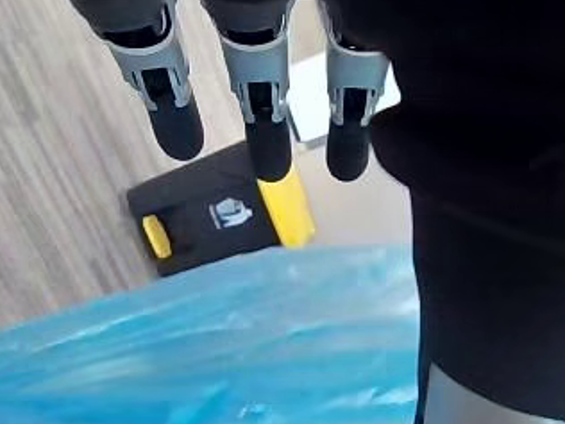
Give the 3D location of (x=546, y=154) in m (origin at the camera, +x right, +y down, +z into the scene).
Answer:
(0.026, -0.006, 0.051)

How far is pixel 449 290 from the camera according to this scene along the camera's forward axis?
6.2 centimetres

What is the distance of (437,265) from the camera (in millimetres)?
63

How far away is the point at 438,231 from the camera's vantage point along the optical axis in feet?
0.203

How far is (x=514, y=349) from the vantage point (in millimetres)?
59

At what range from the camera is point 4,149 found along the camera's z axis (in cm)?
120.6

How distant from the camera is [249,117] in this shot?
0.179m

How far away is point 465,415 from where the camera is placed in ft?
0.211

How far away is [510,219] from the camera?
5.4cm

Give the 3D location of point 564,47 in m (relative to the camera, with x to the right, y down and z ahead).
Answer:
(0.025, -0.015, 0.046)

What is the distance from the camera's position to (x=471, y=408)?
0.063m
